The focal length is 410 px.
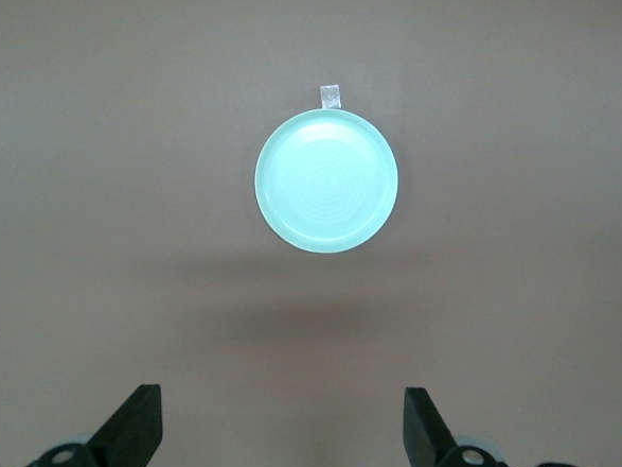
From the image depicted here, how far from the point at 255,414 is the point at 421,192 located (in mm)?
397

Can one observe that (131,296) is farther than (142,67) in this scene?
Yes

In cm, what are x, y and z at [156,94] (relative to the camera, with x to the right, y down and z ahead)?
(-19.9, -17.8, 52.8)

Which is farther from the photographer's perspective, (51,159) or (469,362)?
(469,362)

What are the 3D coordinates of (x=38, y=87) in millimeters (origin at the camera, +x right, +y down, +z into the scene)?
(-350, -187, 525)

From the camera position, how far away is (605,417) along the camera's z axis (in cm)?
60.6

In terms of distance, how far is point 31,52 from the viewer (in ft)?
1.70

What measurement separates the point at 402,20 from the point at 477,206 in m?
0.26

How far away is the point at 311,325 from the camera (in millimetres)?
578

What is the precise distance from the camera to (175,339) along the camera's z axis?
579 millimetres

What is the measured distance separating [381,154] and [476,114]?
0.439 feet

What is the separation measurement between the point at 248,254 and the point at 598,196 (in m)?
0.48

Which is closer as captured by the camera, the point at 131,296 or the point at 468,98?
the point at 468,98

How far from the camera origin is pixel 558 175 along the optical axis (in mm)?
550

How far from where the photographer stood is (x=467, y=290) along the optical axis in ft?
1.88

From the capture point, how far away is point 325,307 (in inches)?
22.63

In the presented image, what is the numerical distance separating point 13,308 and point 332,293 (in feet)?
1.47

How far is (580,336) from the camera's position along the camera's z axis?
1.922 ft

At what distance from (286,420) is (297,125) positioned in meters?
0.42

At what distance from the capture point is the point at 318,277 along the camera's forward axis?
568 mm

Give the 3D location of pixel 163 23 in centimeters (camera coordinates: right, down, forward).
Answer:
(-18.5, -26.3, 51.5)
